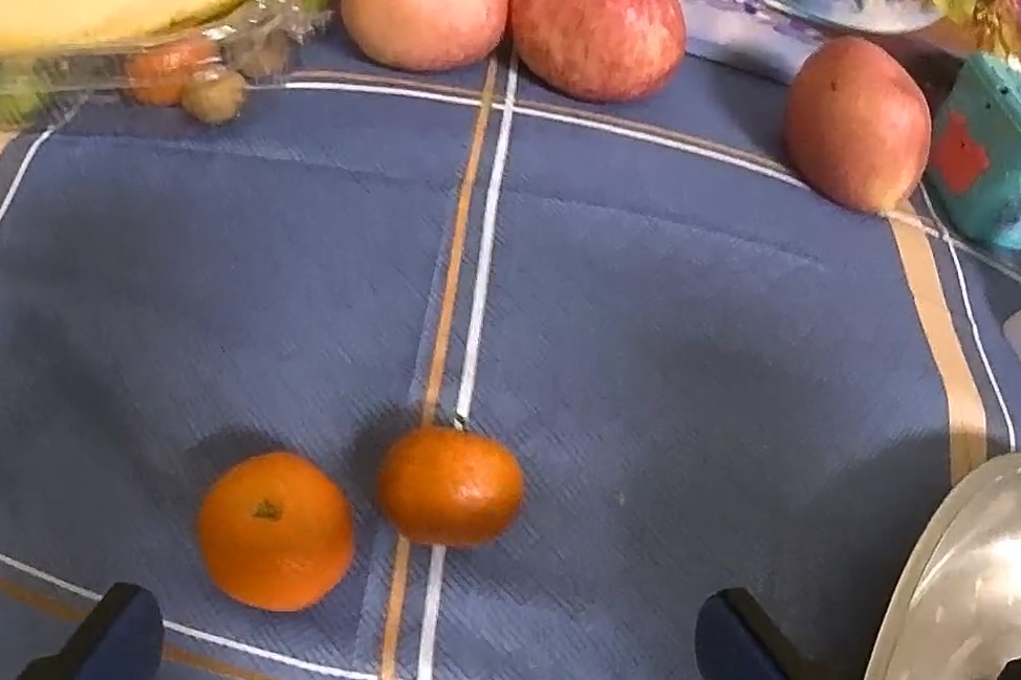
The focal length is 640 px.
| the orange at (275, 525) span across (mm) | 38 |
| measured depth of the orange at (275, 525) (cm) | 14.6 |
